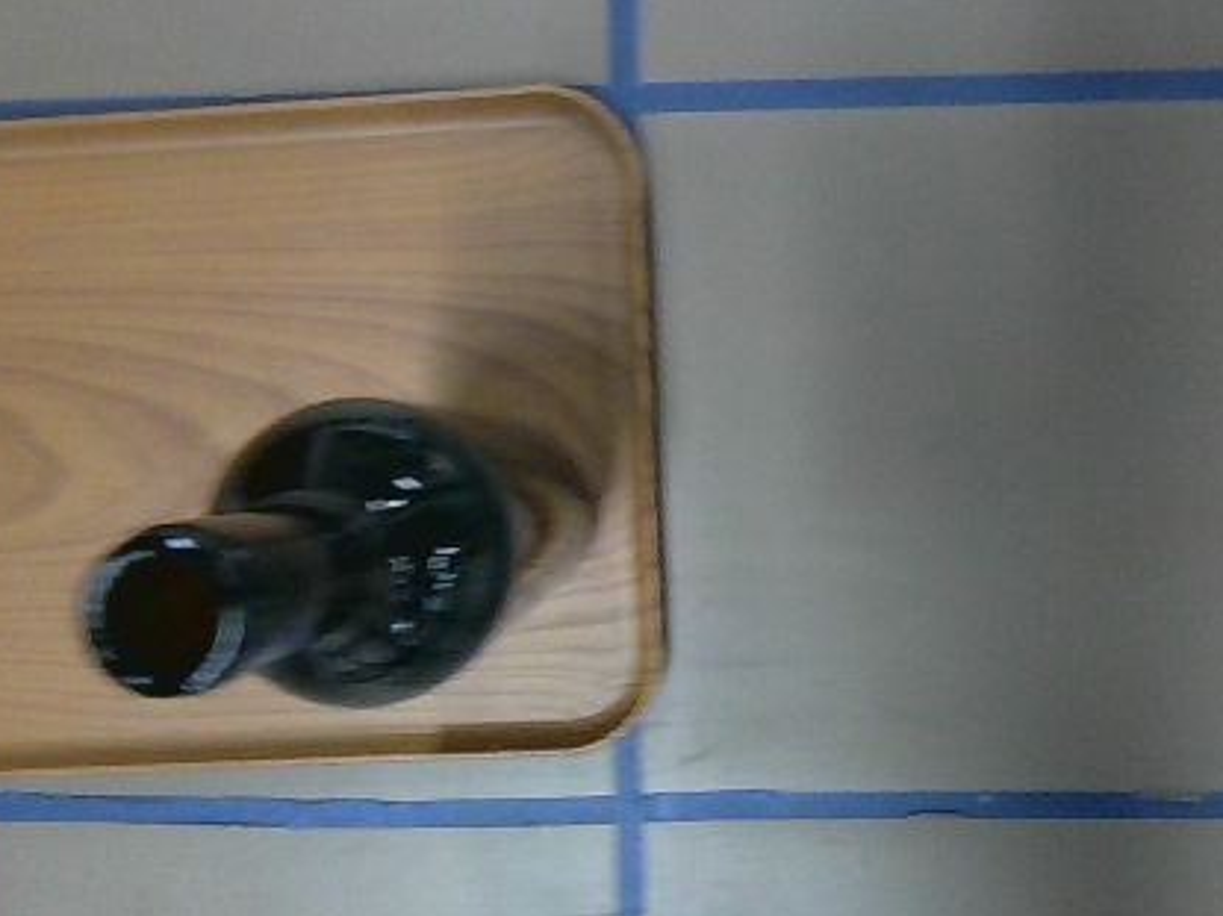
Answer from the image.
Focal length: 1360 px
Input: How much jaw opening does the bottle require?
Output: 7.0 centimetres
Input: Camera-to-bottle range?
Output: 27.6 centimetres
